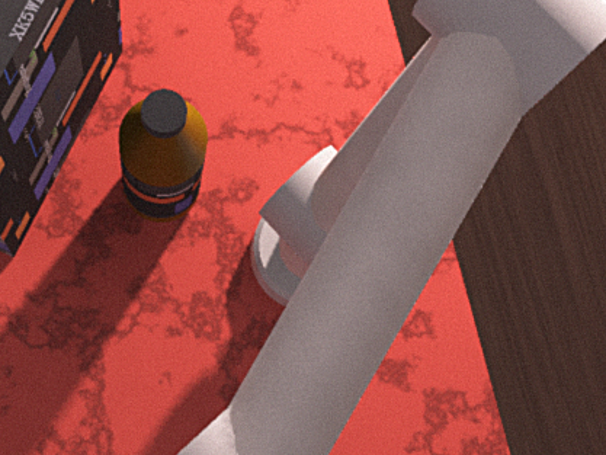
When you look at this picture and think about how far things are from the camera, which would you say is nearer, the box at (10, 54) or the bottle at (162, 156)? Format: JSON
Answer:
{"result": "box"}
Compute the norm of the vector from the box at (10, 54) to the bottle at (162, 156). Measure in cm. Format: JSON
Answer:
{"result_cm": 14.8}
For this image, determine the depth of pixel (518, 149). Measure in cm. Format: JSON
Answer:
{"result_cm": 118.9}
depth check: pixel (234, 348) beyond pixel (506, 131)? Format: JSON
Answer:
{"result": true}
